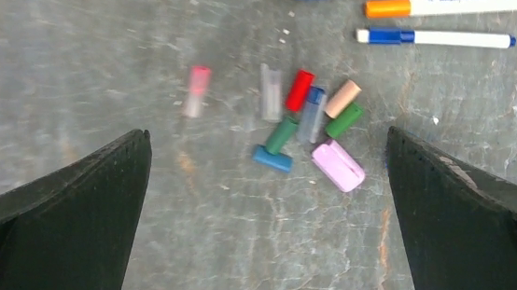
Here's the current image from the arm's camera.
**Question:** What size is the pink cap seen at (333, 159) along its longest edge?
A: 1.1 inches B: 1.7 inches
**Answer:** B: 1.7 inches

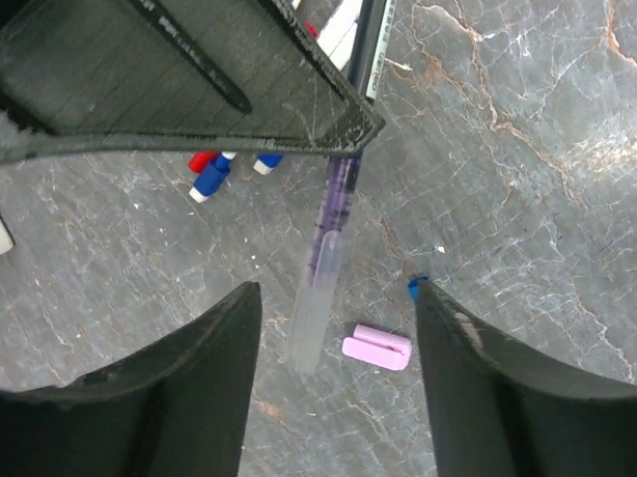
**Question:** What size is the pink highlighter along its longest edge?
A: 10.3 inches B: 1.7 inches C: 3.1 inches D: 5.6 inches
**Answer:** B: 1.7 inches

